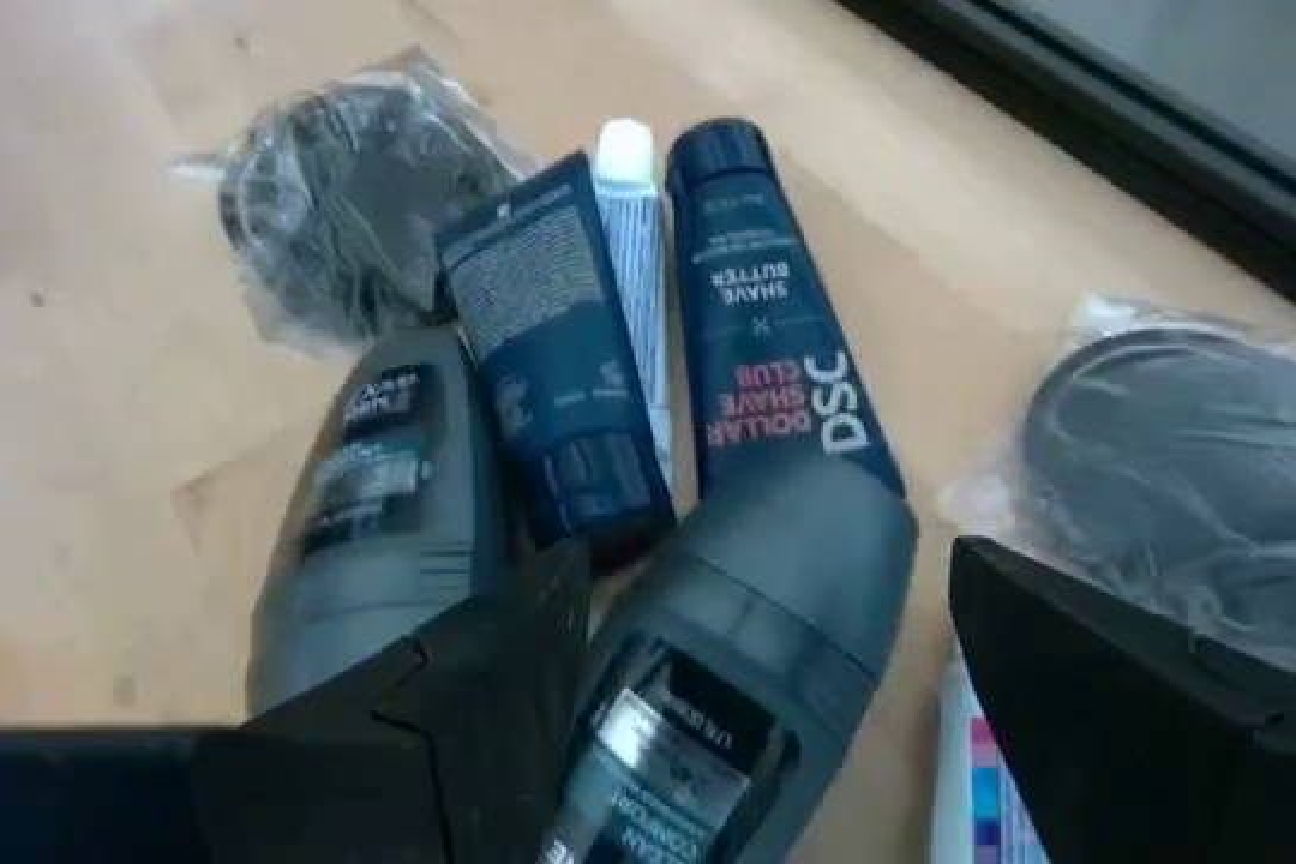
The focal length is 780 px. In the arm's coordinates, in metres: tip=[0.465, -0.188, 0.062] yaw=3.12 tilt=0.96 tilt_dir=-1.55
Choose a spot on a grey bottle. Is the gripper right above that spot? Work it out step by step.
Grey bottle: pixel (738, 649)
Where the gripper would land: (764, 612)
Offset right in the picture ≈ -0.005 m
Offset up in the picture ≈ -0.006 m
Picture right, in the arm's axes = (cos(yaw), sin(yaw)) = (cos(3.12), sin(3.12)) = (-1.000, 0.022)
Picture up, in the arm's axes = (-sin(yaw), cos(yaw)) = (-0.022, -1.000)
Move = offset right * picture right + offset up * picture up = -0.005 * (-1.000, 0.022) + (-0.006) * (-0.022, -1.000) = (0.005, 0.006) m
Target = tip + move = (0.465, -0.188) + (0.005, 0.006) = (0.470, -0.182) m
Length of the move = sqrt(0.005^2 + 0.006^2) = 0.008 m
Lined up (within 0.02 m)? 0.008 < 0.02, so yes
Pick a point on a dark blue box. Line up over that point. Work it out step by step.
Dark blue box: pixel (550, 349)
Where the gripper would land: (764, 612)
Offset right in the picture ≈ -0.042 m
Offset up in the picture ≈ 0.060 m
Picture right, in the arm's axes = (cos(yaw), sin(yaw)) = (cos(3.12), sin(3.12)) = (-1.000, 0.022)
Picture up, in the arm's axes = (-sin(yaw), cos(yaw)) = (-0.022, -1.000)
Move = offset right * picture right + offset up * picture up = -0.042 * (-1.000, 0.022) + 0.060 * (-0.022, -1.000) = (0.041, -0.061) m
Target = tip + move = (0.465, -0.188) + (0.041, -0.061) = (0.506, -0.249) m
Length of the move = sqrt(0.041^2 + (-0.061)^2) = 0.073 m
Lined up before the move (within 0.02 m)? 0.073 >= 0.02, so no
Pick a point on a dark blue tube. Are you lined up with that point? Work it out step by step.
Dark blue tube: pixel (750, 298)
Where the gripper would land: (764, 612)
Offset right in the picture ≈ 0.000 m
Offset up in the picture ≈ 0.083 m
Picture right, in the arm's axes = (cos(yaw), sin(yaw)) = (cos(3.12), sin(3.12)) = (-1.000, 0.022)
Picture up, in the arm's axes = (-sin(yaw), cos(yaw)) = (-0.022, -1.000)
Move = offset right * picture right + offset up * picture up = 0.000 * (-1.000, 0.022) + 0.083 * (-0.022, -1.000) = (-0.002, -0.083) m
Target = tip + move = (0.465, -0.188) + (-0.002, -0.083) = (0.463, -0.271) m
Length of the move = sqrt((-0.002)^2 + (-0.083)^2) = 0.083 m
Lined up (within 0.02 m)? 0.083 >= 0.02, so no
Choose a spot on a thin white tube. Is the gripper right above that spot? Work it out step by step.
Thin white tube: pixel (630, 229)
Where the gripper would land: (764, 612)
Offset right in the picture ≈ -0.028 m
Offset up in the picture ≈ 0.105 m
Picture right, in the arm's axes = (cos(yaw), sin(yaw)) = (cos(3.12), sin(3.12)) = (-1.000, 0.022)
Picture up, in the arm's axes = (-sin(yaw), cos(yaw)) = (-0.022, -1.000)
Move = offset right * picture right + offset up * picture up = -0.028 * (-1.000, 0.022) + 0.105 * (-0.022, -1.000) = (0.026, -0.106) m
Target = tip + move = (0.465, -0.188) + (0.026, -0.106) = (0.491, -0.294) m
Length of the move = sqrt(0.026^2 + (-0.106)^2) = 0.109 m
Lined up (within 0.02 m)? 0.109 >= 0.02, so no
